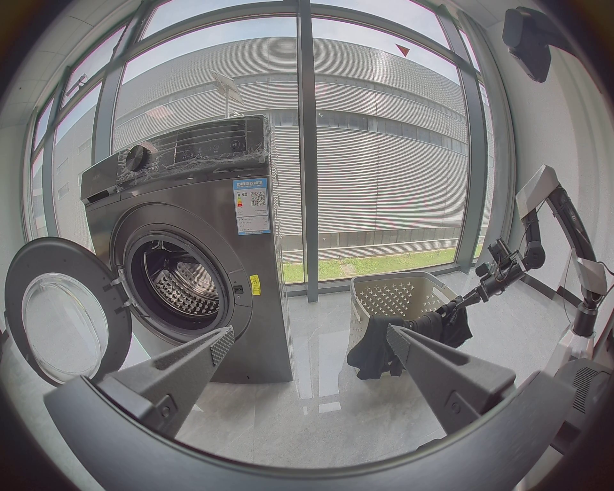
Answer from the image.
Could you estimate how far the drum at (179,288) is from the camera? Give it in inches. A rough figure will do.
21in
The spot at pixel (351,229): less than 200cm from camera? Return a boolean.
true
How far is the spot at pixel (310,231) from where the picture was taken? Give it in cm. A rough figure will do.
89cm
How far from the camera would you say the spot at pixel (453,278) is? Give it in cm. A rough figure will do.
115cm
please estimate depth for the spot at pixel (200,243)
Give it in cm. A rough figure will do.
33cm
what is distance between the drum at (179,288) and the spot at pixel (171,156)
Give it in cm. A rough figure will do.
48cm
